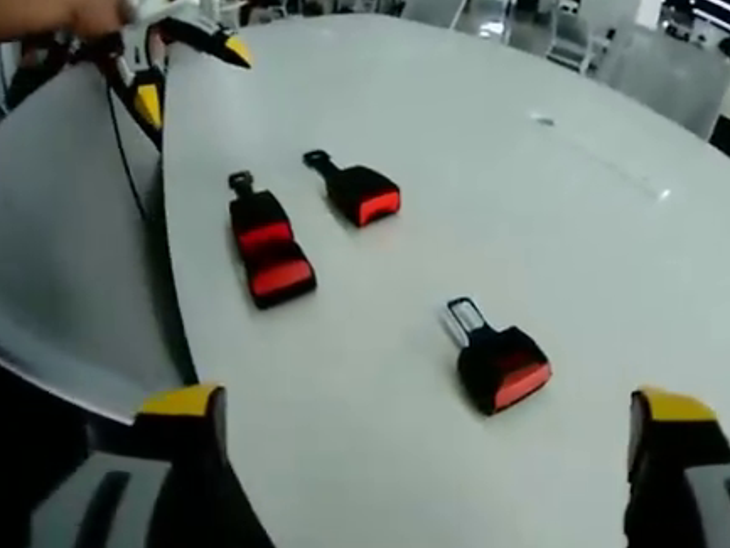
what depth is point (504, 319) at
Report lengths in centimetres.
~25.5 centimetres.
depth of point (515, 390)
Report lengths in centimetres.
~19.4 centimetres.
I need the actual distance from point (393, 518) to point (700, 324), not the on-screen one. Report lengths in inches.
~12.8 inches.
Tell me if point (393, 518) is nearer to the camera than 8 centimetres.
No.
